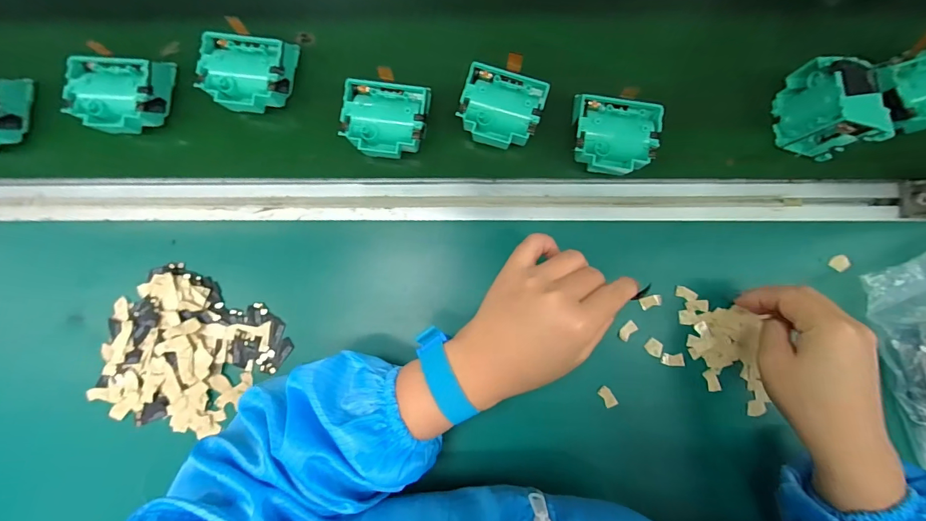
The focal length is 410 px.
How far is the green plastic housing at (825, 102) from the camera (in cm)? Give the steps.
Edge pixels: (770, 111), (890, 111)
True size ≈ 10.4 cm
Size in pixels = 890 − 770 = 120 px
Depth = focal length × true size / size in pixels = 410 × 10.4 / 120 = 35.5 cm
